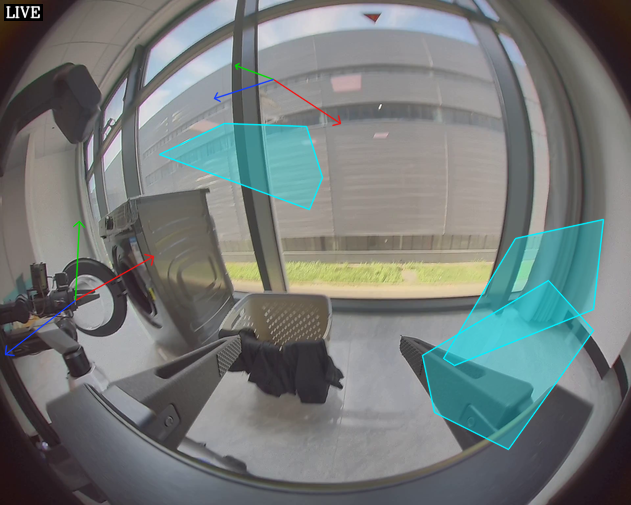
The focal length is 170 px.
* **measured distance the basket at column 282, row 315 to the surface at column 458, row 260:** 104.7 cm
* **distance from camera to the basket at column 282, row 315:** 75.5 cm
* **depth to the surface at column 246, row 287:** 129.7 cm
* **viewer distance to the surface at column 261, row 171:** 87.3 cm
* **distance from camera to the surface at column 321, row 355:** 44.7 cm
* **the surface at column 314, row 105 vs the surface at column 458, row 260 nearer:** the surface at column 314, row 105
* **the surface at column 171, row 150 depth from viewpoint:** 98.1 cm
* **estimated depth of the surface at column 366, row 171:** 79.4 cm
